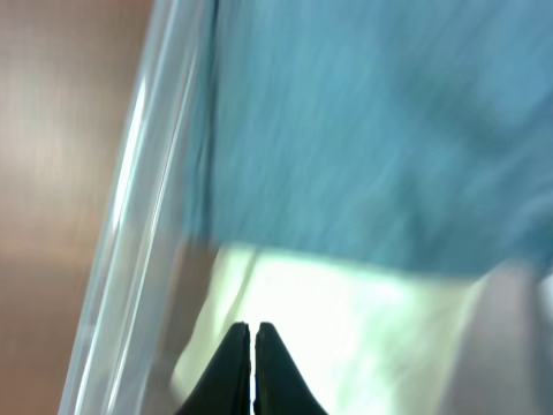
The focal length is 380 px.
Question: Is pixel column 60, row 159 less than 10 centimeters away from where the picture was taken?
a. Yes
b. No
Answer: b

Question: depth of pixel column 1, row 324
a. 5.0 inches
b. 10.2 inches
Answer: b

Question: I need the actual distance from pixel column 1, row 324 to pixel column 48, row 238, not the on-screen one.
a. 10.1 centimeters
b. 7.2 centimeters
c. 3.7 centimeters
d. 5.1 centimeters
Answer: b

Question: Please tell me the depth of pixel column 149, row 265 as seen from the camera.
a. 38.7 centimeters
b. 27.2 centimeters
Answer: b

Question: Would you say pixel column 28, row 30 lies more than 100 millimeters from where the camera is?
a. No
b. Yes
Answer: b

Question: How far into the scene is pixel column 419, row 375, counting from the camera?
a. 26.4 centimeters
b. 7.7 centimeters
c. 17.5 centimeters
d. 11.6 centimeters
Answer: a

